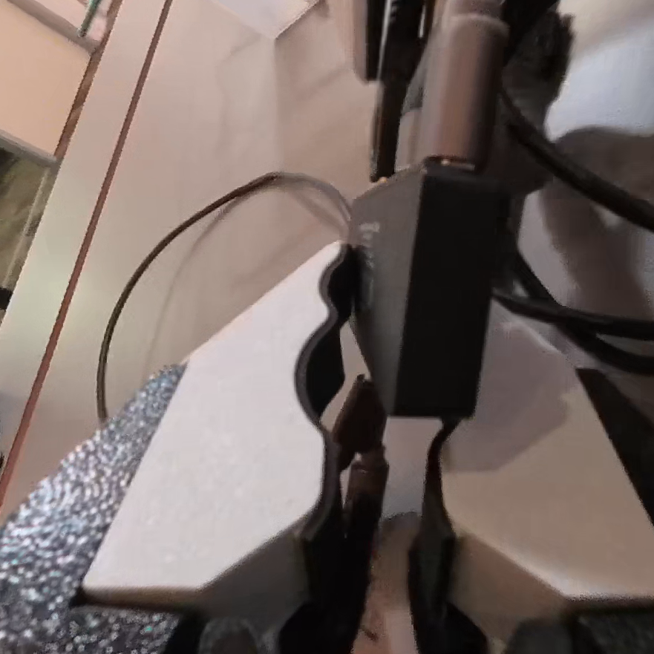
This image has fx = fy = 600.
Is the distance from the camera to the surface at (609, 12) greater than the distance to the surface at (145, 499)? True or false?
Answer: true
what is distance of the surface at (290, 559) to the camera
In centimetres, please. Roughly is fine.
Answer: 7
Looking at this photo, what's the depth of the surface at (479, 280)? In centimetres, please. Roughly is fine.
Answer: 7
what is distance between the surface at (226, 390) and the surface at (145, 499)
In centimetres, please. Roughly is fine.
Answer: 2
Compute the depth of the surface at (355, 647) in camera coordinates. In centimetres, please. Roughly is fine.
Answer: 18
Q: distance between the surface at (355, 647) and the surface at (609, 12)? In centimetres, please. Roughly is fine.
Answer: 22
